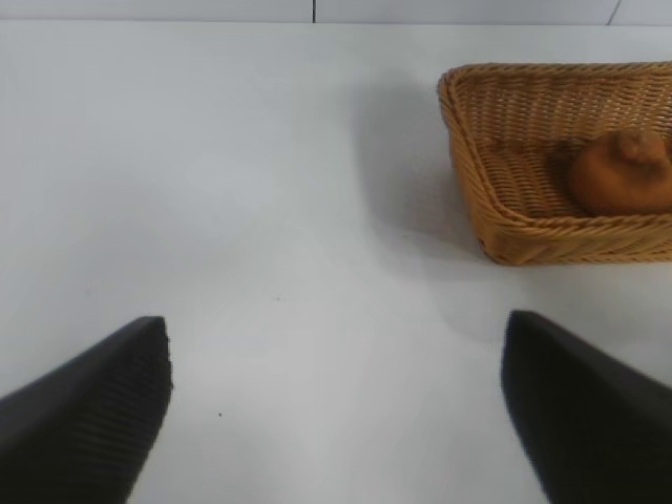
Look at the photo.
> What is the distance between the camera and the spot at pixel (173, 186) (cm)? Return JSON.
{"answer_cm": 49.3}
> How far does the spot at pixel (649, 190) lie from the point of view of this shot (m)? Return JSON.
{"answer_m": 0.444}
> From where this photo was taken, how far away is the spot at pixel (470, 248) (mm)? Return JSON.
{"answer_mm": 471}
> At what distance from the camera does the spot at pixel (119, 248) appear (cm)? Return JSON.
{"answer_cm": 44.8}
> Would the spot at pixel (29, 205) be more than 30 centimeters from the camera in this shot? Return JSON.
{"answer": true}
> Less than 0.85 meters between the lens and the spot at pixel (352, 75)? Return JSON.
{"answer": true}
